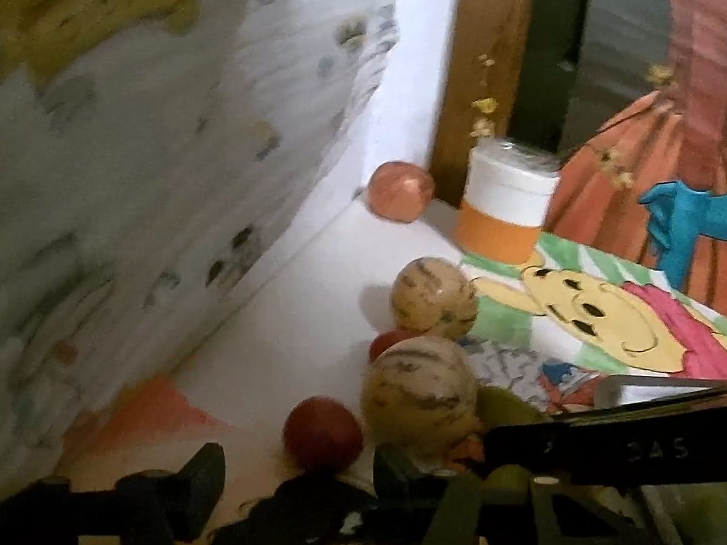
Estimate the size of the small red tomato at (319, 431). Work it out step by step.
Real size ≈ 3.2 cm
Opposite edges: (296, 405), (348, 465)
Apparent size = √((348 − 296)² + (465 − 405)²) = 79 px
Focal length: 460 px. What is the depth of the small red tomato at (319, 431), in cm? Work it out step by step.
Distance from the camera = focal length × real size / apparent size = 460 × 3.2 / 79 = 18.6 cm
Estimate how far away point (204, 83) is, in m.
0.120
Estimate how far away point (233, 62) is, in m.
0.157
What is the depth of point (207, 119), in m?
0.136
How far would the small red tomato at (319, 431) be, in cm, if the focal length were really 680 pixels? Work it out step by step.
Distance from the camera = focal length × real size / apparent size = 680 × 3.2 / 79 = 27.5 cm
